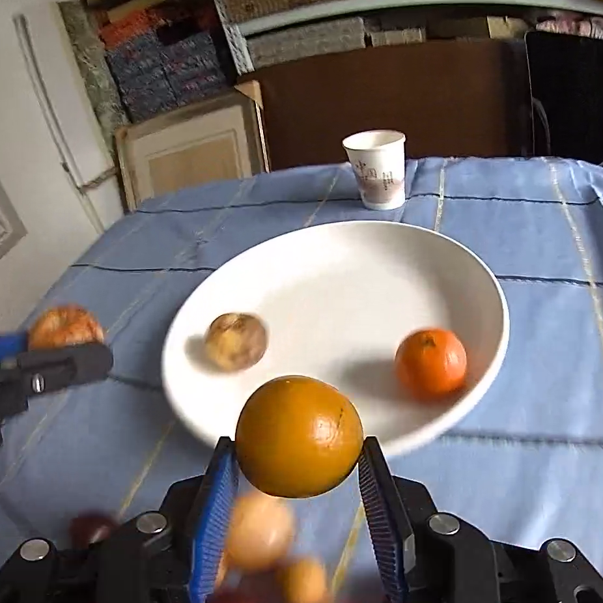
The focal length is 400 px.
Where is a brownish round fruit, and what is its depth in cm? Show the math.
Pixel: (237, 340)
Endpoints: (204, 343), (267, 343)
Size in the image = 267 − 204 = 63 px
True size ≈ 4.7 cm
Distance from the camera = focal length × true size ÷ size in the image = 400 × 4.7 ÷ 63 = 29.8 cm
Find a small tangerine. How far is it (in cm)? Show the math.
Pixel: (431, 359)
Endpoints: (394, 369), (468, 361)
Size in the image = √((468 − 394)² + (369 − 361)²) = 74 px
True size ≈ 4.5 cm
Distance from the camera = focal length × true size ÷ size in the image = 400 × 4.5 ÷ 74 = 24.3 cm
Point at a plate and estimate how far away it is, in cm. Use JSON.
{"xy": [330, 268], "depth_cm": 37.3}
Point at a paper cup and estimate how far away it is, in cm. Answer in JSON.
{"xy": [379, 167], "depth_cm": 41.7}
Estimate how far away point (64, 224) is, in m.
1.31
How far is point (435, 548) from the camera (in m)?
0.07
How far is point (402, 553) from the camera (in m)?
0.07
